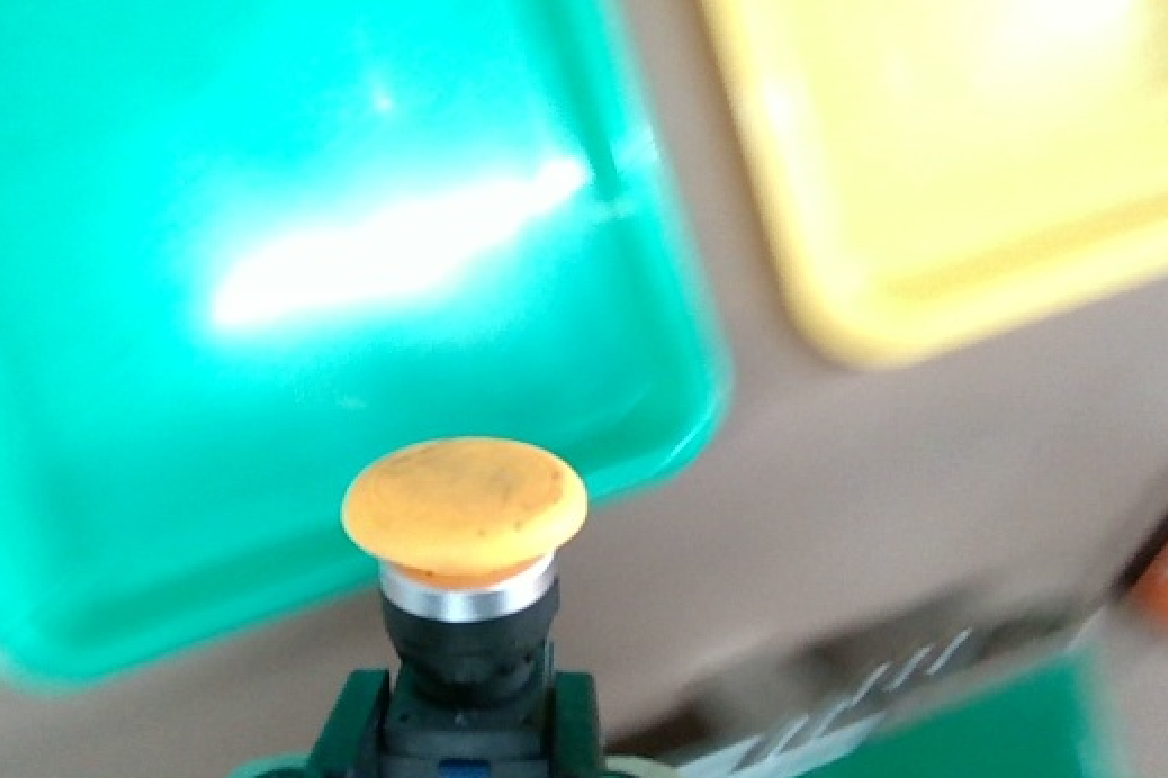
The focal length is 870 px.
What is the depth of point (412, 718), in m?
0.138
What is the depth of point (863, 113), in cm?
31.1
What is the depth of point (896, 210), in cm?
31.6
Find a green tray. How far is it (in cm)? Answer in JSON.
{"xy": [228, 183], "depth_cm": 28.9}
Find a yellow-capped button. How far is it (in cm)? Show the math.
Pixel: (464, 509)
Edges: (343, 512), (586, 512)
Size in the image = 586 − 343 = 243 px
Real size ≈ 3.8 cm
Depth = focal length × real size / size in the image = 870 × 3.8 / 243 = 13.6 cm
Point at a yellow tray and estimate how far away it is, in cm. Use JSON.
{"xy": [984, 68], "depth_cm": 31.5}
